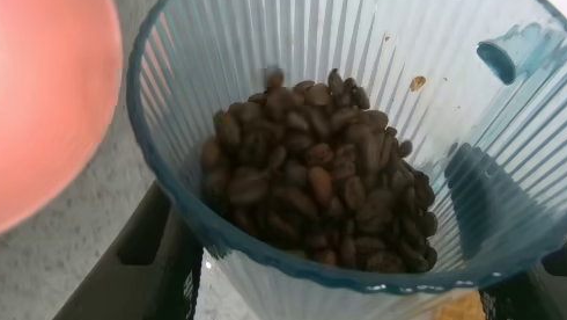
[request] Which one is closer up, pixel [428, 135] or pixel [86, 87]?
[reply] Pixel [428, 135]
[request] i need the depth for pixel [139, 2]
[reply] 24.8 cm
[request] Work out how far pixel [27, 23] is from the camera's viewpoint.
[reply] 17.2 cm
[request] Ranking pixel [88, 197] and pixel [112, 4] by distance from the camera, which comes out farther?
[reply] Pixel [88, 197]
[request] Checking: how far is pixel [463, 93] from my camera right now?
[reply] 12.1 cm
